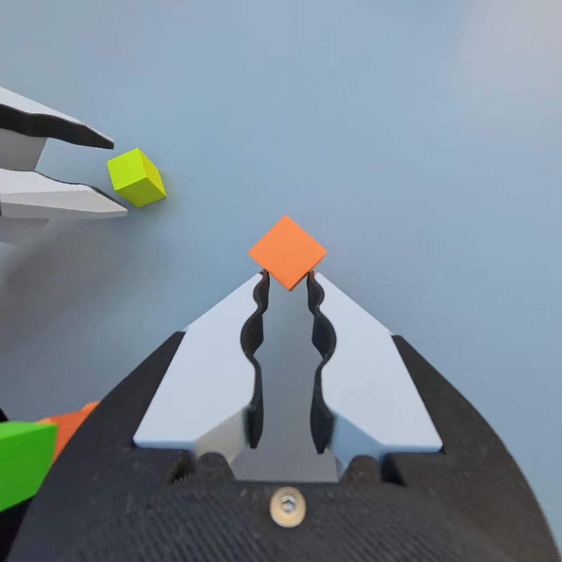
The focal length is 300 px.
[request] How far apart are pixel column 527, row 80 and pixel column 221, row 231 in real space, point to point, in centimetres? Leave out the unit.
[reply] 24.0
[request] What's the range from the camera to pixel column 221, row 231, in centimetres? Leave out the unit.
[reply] 22.4
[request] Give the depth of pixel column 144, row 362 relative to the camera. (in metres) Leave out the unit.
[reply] 0.083
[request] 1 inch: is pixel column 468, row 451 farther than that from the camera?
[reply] yes
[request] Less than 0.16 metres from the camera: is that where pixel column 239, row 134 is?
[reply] no
